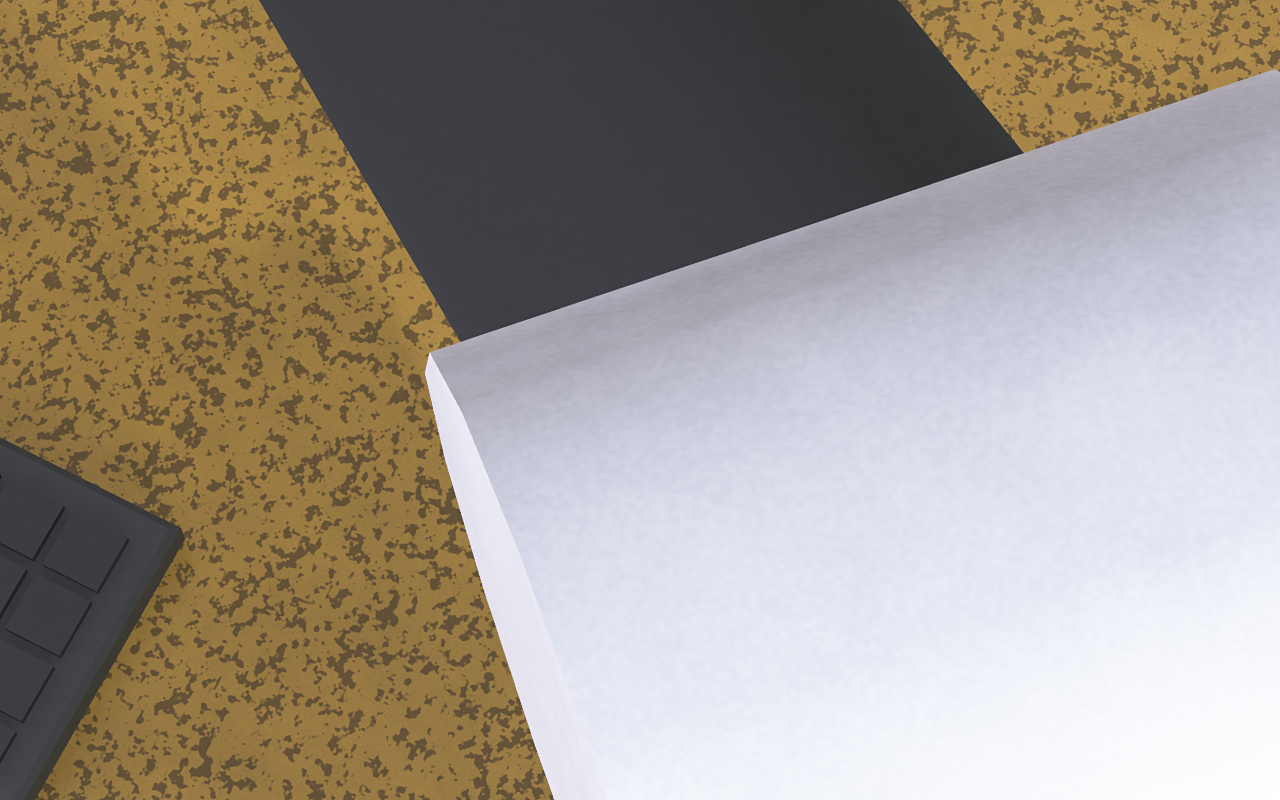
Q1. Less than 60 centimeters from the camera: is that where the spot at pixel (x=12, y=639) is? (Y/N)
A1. N

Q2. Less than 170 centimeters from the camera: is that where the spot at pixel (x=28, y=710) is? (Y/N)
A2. Y

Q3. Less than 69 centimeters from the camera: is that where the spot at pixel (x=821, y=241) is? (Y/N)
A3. Y

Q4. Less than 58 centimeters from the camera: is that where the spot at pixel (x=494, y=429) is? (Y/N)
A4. Y

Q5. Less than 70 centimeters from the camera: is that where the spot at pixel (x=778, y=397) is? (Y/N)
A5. Y

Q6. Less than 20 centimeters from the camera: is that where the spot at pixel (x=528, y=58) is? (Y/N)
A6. N

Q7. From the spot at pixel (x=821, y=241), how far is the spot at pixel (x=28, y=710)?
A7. 58.3 centimeters

